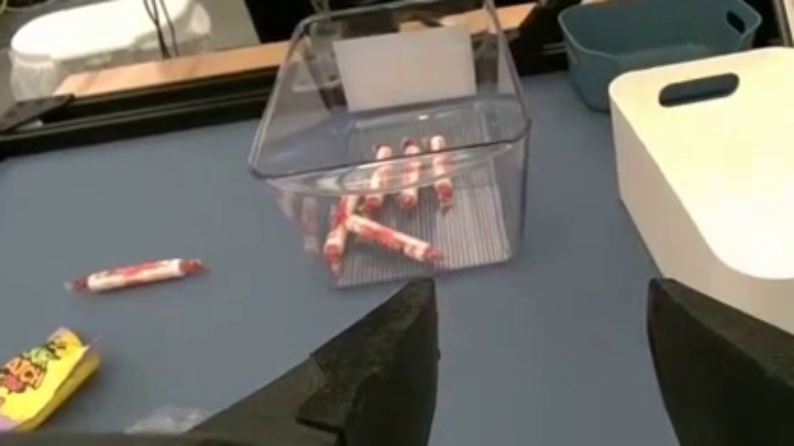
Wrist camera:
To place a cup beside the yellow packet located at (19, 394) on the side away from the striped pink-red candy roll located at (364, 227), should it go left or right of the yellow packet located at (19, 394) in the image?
Left
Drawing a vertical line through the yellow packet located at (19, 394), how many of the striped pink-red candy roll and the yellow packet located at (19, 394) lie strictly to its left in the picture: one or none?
None
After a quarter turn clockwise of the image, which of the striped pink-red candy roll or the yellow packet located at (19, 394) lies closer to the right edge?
The striped pink-red candy roll
